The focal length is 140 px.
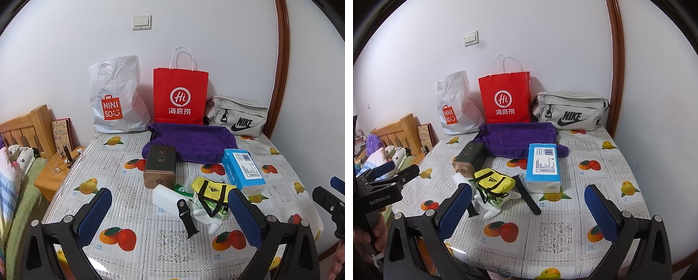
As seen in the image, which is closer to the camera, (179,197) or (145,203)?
(179,197)

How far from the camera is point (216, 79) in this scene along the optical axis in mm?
648

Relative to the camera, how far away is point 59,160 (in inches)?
24.78

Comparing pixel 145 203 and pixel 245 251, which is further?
pixel 145 203

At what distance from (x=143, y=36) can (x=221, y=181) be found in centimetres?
69.6

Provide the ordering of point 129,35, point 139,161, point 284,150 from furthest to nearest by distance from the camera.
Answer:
1. point 284,150
2. point 129,35
3. point 139,161

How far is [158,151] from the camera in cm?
39.3

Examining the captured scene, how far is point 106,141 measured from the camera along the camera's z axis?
0.531m

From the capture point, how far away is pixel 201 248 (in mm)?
218

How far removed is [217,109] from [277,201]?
47.0cm

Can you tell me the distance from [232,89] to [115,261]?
847 millimetres

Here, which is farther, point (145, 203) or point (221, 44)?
point (221, 44)

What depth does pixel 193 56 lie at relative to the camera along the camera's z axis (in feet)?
1.925

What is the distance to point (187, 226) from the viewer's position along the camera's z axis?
0.246 m

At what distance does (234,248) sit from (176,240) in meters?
0.130

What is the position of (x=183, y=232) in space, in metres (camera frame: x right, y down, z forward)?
(0.026, 0.200, 0.253)

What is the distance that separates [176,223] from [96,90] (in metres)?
0.534

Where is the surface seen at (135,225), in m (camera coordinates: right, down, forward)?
(-0.082, 0.189, 0.257)

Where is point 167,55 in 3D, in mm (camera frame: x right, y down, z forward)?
(-24, -410, 578)

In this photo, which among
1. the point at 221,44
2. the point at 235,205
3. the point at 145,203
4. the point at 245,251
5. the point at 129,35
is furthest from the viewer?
the point at 221,44

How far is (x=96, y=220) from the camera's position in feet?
0.231

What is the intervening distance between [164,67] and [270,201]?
70.0 cm

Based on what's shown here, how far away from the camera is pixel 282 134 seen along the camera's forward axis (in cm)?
66.4
